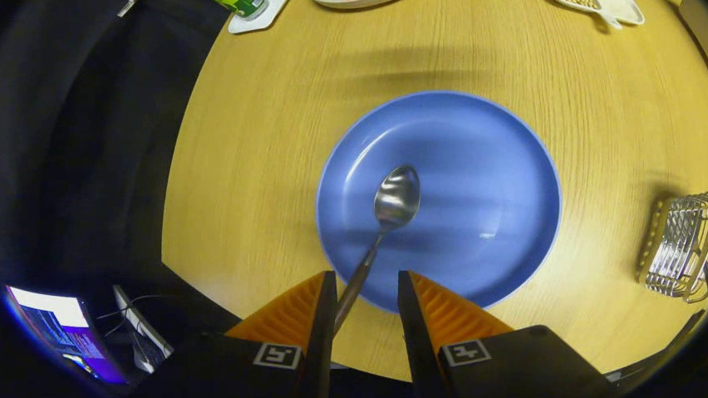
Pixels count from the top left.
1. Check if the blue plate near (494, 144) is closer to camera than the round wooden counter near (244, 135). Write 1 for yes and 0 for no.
1
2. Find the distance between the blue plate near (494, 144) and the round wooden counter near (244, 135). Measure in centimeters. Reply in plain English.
distance from the blue plate near (494, 144) to the round wooden counter near (244, 135) is roughly 30.4 centimeters
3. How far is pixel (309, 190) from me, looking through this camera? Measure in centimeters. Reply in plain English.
Pixel (309, 190) sits 28.9 centimeters from the camera.
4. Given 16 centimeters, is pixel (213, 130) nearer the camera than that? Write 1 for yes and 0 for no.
0
